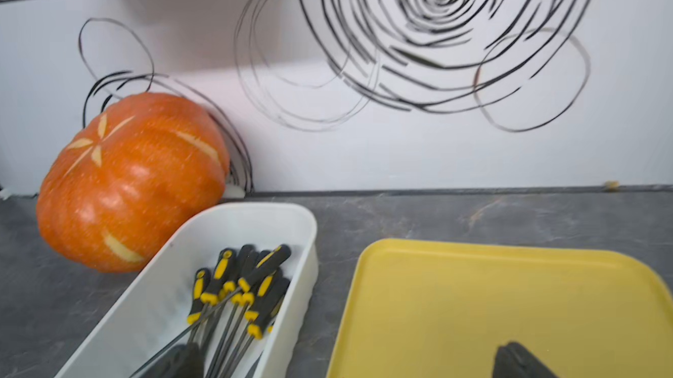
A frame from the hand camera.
how much left or right till im lined up with the yellow tray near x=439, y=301
Use inches. Answer in a sentence.
The arm's lateral step to align the jaws with the yellow tray is 3.4 inches right.
Along the gripper's axis, how far is the white storage box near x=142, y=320 ahead of the jaws in inches? Answer in a sentence.
The approach depth from the fingertips to the white storage box is about 6.5 inches.
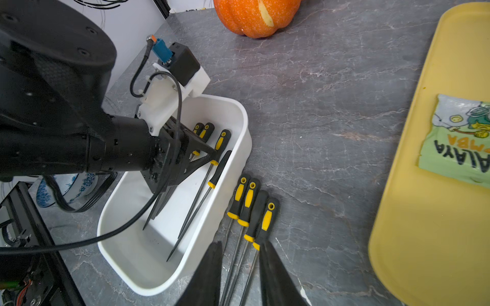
how much left or right till im lined up with the blue-patterned bowl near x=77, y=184
Use inches. Answer in a sentence.
The arm's lateral step to align the jaws with the blue-patterned bowl is 12.2 inches left.
Along the gripper's axis, how far is the yellow tray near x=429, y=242 ahead of the jaws in inches? Answer in a sentence.
The approach depth from the fingertips to the yellow tray is about 2.0 inches.
